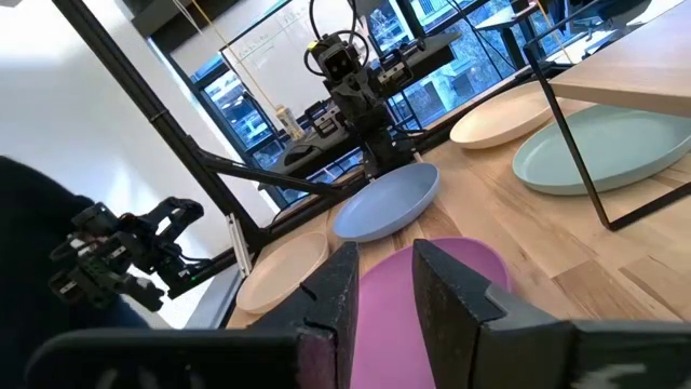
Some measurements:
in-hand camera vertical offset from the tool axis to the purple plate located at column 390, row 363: Down 20.0 cm
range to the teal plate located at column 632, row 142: 39.1 cm
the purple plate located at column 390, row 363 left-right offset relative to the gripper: Right 2.4 cm
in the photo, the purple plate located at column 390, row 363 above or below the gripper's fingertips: Below
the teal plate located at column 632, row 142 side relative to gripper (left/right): Right
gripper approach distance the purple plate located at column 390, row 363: 14.9 cm
